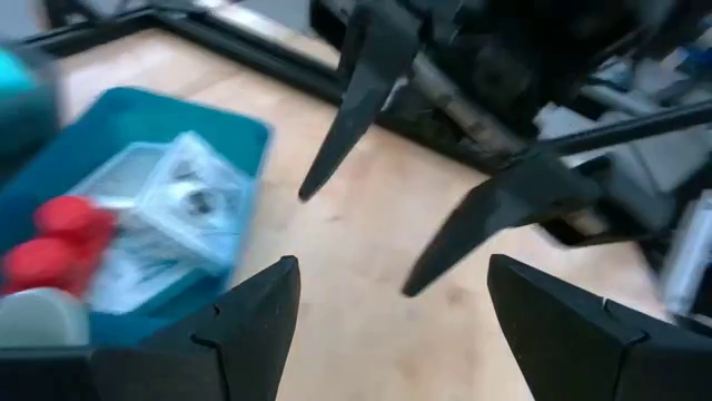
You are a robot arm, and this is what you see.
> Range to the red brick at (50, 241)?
Approximately 18.7 cm
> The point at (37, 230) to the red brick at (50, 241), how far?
Approximately 4.1 cm
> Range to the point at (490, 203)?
Approximately 14.5 cm
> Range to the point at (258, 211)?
Approximately 31.9 cm
